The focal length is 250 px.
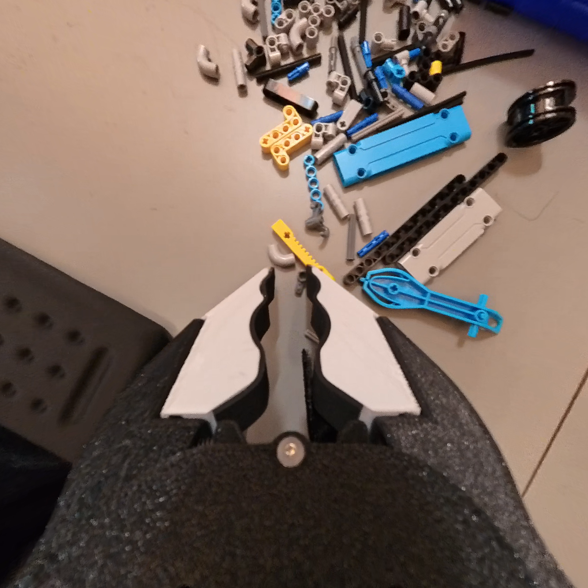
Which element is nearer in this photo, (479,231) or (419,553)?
(419,553)

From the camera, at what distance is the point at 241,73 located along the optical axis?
166 mm

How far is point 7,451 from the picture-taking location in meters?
0.16

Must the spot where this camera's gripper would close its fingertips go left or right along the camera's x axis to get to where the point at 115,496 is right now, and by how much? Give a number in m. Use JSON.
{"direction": "left", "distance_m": 0.034}

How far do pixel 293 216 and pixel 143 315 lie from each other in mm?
123

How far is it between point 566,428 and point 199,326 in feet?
0.79

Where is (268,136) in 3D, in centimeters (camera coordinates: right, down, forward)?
(-1.7, -10.5, 16.5)

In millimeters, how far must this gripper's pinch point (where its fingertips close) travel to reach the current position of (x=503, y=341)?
151

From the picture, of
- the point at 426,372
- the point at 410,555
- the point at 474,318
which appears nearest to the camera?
the point at 410,555

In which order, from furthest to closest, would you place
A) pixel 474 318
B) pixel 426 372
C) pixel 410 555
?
pixel 474 318
pixel 426 372
pixel 410 555

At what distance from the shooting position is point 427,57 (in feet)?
0.54

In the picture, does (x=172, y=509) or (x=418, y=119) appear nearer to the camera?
(x=172, y=509)

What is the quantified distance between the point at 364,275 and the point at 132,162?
179 mm

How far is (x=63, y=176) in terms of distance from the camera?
0.565ft

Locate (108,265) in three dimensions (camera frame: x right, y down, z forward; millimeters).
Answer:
(-129, -20, 171)

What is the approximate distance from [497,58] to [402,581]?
269mm

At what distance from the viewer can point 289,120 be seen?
16.4cm

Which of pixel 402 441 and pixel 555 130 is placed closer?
pixel 402 441

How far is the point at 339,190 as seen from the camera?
0.558ft

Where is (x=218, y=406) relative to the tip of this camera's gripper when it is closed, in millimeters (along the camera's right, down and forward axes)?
(-19, 44, -88)

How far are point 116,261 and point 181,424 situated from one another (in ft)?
0.51

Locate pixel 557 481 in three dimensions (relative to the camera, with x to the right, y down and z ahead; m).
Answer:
(0.175, 0.125, 0.164)

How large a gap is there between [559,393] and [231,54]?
32.2cm

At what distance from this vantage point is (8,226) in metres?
0.17

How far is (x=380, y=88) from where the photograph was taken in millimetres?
168

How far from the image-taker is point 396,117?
0.17 m

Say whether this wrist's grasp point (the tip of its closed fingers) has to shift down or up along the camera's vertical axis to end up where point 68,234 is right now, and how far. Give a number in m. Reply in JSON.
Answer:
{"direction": "up", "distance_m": 0.026}
